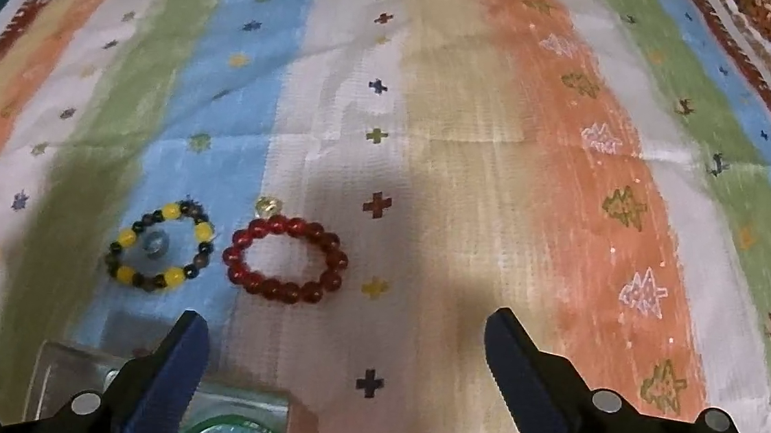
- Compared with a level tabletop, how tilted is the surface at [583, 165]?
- Roughly 0°
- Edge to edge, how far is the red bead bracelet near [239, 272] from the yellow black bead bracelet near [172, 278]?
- Roughly 1.0 cm
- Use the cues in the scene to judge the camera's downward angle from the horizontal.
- Roughly 59°
